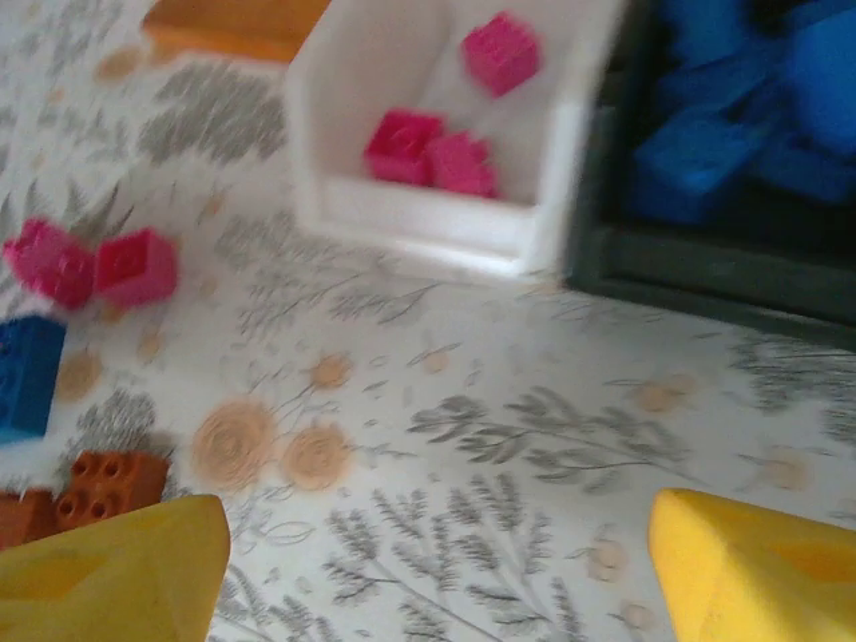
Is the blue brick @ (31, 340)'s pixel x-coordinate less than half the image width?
yes

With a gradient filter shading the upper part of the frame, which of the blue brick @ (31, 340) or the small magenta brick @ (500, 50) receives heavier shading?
the small magenta brick

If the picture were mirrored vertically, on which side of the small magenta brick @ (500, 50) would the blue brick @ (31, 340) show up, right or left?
left

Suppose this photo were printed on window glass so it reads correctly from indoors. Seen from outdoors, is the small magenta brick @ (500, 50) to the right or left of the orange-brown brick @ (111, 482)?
left

